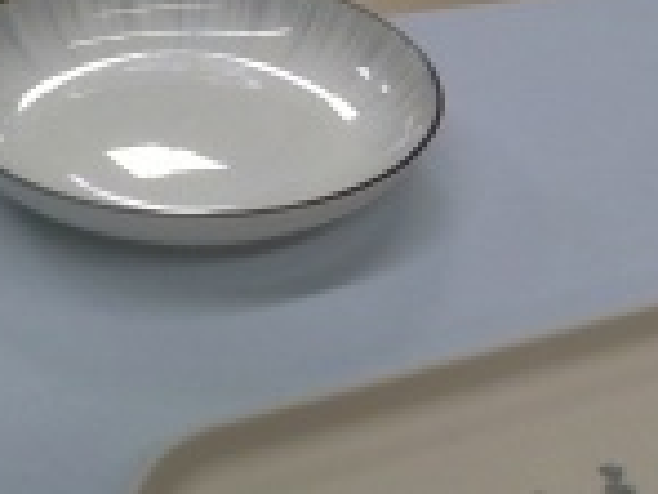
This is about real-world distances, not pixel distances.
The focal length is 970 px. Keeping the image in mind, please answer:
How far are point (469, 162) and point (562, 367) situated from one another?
0.377 feet

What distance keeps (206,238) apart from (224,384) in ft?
0.158

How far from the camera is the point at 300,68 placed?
0.397 meters

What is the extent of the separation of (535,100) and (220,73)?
0.133 meters

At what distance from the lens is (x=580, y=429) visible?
0.878 feet

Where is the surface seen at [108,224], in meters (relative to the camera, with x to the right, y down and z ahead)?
(-0.066, -0.007, 0.283)

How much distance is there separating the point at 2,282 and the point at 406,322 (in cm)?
12.4

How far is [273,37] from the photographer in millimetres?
403

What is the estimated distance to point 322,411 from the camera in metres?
0.249

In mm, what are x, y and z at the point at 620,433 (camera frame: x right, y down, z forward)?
(76, 50, 269)

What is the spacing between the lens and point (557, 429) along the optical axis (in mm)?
266

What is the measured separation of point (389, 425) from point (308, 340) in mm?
41

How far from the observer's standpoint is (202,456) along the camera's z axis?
0.762 feet

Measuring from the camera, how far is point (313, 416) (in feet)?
0.812

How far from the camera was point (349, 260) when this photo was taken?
31.8 centimetres

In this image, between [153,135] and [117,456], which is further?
[153,135]

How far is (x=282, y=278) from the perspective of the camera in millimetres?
307

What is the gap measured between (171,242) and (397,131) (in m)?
0.102

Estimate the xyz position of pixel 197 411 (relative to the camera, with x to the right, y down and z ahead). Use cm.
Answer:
(-3.6, 4.4, 25.6)

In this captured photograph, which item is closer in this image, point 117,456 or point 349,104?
point 117,456
